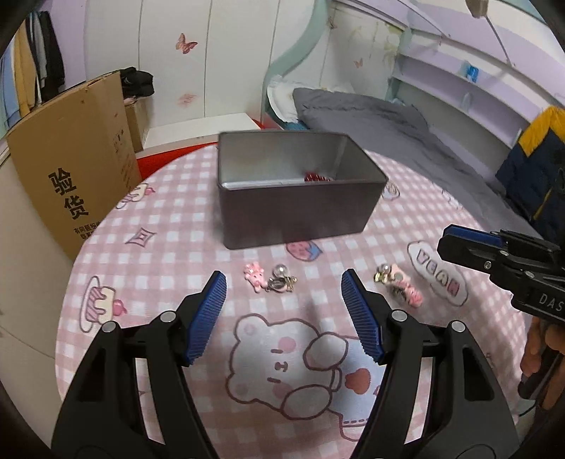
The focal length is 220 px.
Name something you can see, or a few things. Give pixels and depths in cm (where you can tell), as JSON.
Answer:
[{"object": "pink checked tablecloth", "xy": [177, 226], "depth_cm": 19.3}, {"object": "cardboard box", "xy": [71, 170]}, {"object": "grey metal tin", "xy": [297, 208], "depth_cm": 16.7}, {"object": "grey duvet", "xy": [388, 124], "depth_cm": 109.9}]

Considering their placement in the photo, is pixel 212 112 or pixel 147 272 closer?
pixel 147 272

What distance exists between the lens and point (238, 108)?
1.254m

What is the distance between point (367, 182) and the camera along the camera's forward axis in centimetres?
16.6

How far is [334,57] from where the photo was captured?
46.81 inches

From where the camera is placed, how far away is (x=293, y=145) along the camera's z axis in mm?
228

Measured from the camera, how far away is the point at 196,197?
0.224 metres

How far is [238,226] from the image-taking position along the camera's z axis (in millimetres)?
167

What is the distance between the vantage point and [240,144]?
0.212 meters

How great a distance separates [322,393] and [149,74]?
49.55 inches

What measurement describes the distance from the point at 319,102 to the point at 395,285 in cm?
115.0

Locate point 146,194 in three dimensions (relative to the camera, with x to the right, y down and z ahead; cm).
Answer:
(-16.0, -2.6, 21.7)

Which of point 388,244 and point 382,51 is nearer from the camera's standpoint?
point 388,244

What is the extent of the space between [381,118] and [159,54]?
1.333 m

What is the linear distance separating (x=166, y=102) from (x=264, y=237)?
4.166 feet

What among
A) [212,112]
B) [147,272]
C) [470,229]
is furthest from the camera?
[212,112]

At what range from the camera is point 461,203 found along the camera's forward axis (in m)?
0.659

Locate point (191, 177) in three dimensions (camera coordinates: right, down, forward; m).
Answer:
(-0.113, -0.048, 0.246)
